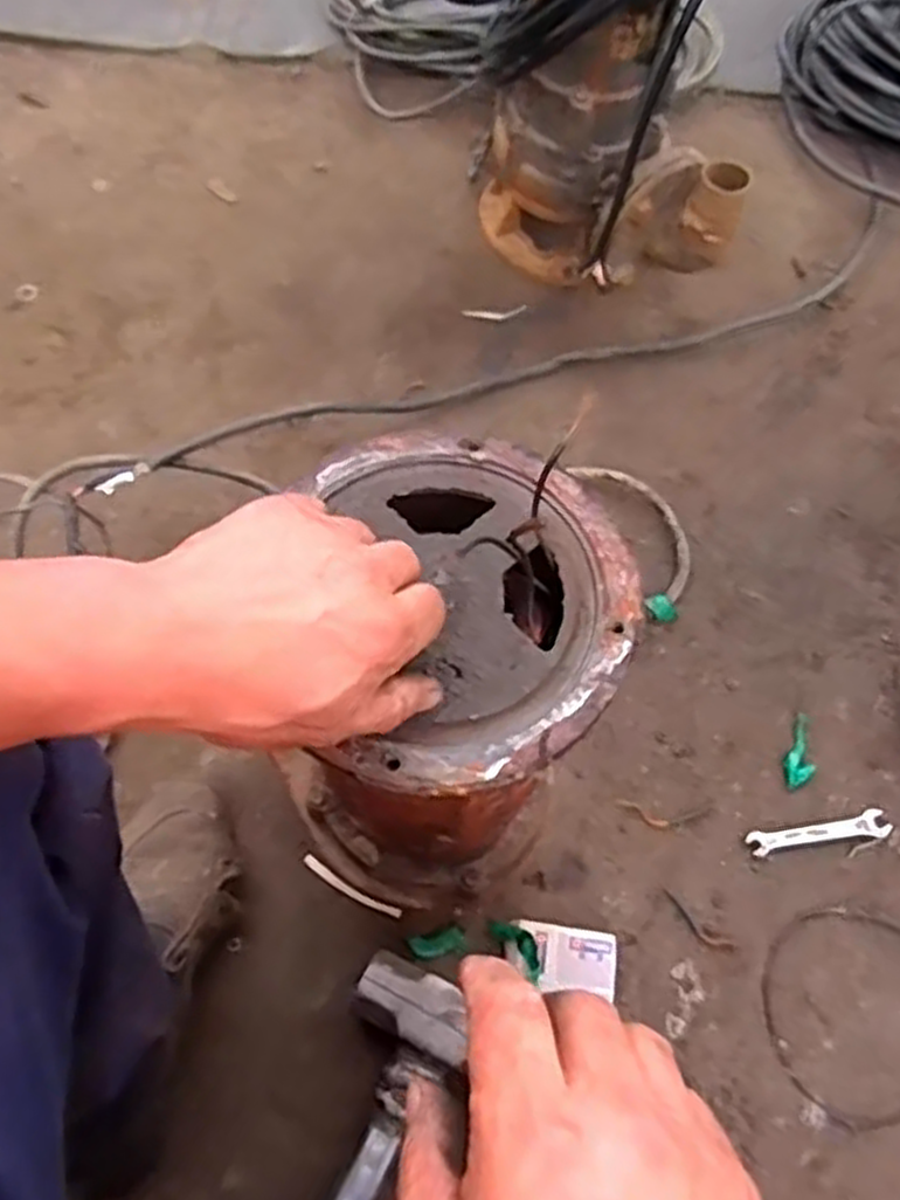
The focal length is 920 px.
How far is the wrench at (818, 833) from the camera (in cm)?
75.7
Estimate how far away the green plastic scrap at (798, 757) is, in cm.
78.3
